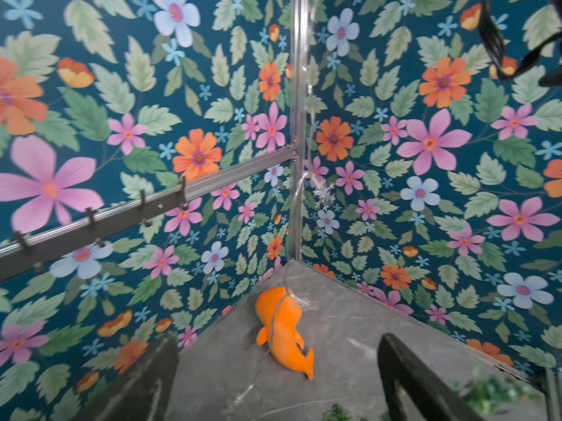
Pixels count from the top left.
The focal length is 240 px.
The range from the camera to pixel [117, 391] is 61 millimeters.
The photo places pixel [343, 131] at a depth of 660 millimeters.
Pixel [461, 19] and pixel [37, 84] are 687 millimeters apart.
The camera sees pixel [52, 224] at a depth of 361 millimeters.
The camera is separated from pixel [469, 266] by 585 millimeters.
